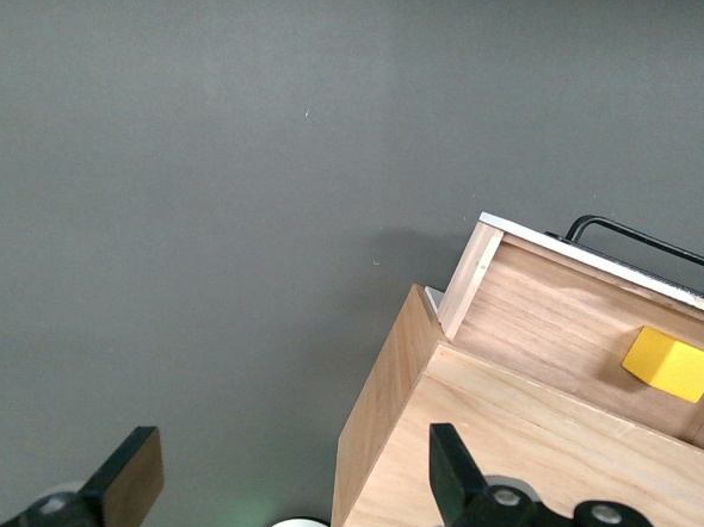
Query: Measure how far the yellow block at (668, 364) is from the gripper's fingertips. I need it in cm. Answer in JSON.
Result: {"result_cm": 42.3}
